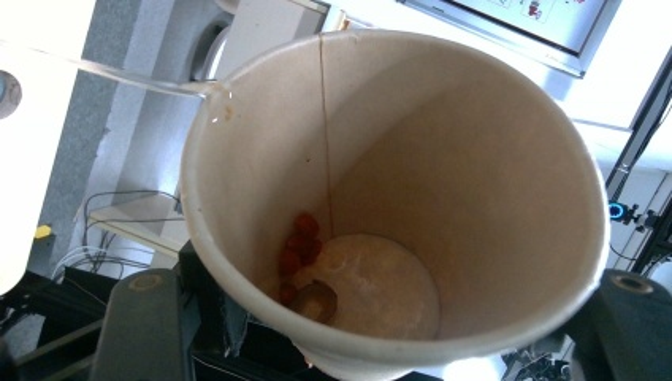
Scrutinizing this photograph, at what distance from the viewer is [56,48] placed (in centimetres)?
36.8

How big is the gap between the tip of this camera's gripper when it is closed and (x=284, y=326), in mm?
64

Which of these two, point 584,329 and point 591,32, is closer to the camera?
point 584,329

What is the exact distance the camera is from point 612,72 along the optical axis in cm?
167.5

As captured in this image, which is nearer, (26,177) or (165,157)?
(26,177)

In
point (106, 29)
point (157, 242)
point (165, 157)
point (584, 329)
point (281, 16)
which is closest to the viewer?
point (584, 329)

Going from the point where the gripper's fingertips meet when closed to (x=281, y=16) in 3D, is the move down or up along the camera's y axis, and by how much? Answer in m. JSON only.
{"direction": "up", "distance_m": 0.702}

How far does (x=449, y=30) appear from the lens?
149.6 cm

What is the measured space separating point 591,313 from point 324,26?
4.851 ft

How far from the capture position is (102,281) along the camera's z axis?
4.420 feet

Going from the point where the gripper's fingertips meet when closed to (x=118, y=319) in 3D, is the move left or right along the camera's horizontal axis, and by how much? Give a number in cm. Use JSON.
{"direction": "left", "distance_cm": 4.6}

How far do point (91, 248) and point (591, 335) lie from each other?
6.413ft

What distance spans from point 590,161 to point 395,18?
1586 mm

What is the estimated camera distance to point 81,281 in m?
1.35

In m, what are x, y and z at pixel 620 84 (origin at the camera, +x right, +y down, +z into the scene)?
(1.407, -0.522, 1.678)

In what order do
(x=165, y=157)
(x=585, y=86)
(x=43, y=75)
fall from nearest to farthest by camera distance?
(x=43, y=75)
(x=585, y=86)
(x=165, y=157)

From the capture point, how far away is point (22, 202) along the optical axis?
0.40 metres

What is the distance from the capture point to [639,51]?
1653mm

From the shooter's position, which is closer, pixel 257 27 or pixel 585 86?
pixel 257 27

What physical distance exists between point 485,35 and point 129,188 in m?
1.90

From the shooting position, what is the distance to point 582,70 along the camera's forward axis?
1.68m

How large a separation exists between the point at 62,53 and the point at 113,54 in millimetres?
1080

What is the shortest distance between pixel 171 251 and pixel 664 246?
187.3 centimetres

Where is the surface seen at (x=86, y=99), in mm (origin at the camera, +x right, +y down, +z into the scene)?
(-900, -334, 1237)

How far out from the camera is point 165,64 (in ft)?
5.15

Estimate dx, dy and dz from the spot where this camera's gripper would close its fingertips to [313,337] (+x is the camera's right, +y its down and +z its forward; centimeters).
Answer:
(-1.2, 1.3, -6.3)

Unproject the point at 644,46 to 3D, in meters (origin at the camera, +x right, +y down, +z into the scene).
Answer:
(1.493, -0.695, 1.650)
